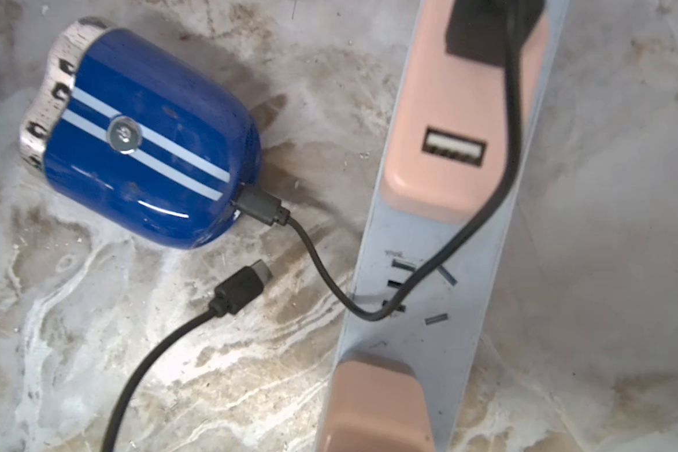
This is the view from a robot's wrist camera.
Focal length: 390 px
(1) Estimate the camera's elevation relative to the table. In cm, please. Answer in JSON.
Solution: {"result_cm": 15.1}
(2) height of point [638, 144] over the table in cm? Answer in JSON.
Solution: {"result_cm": 0.0}
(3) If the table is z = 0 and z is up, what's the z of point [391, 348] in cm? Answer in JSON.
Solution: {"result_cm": 2.9}
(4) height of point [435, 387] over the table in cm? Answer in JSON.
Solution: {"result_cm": 2.8}
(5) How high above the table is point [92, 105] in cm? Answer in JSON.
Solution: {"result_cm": 3.5}
